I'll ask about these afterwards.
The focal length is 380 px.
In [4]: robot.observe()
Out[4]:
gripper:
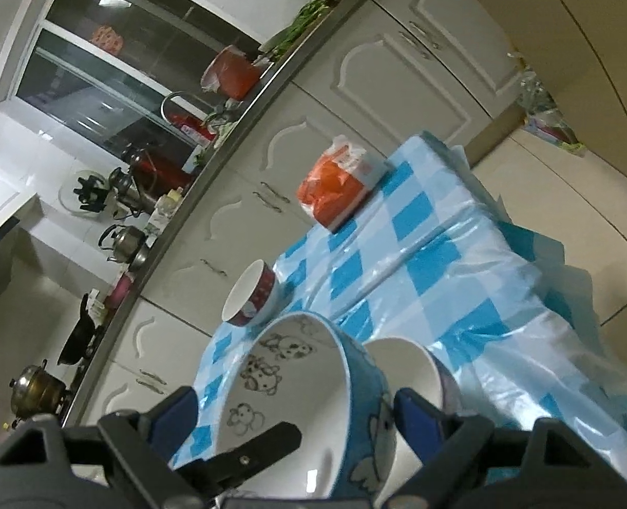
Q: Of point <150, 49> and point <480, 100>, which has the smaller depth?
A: Point <480, 100>.
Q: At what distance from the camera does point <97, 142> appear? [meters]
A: ~1.79m.
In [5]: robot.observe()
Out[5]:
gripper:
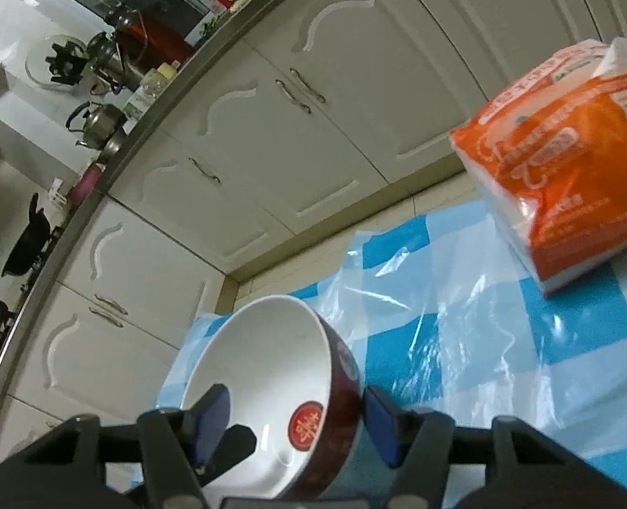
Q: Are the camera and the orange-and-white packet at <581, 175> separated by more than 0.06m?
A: Yes.
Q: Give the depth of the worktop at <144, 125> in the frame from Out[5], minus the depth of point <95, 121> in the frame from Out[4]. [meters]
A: -0.75m.
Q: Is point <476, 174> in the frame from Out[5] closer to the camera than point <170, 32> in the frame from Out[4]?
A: Yes.
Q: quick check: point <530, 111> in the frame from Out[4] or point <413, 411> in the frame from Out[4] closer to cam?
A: Point <413, 411> in the frame from Out[4].
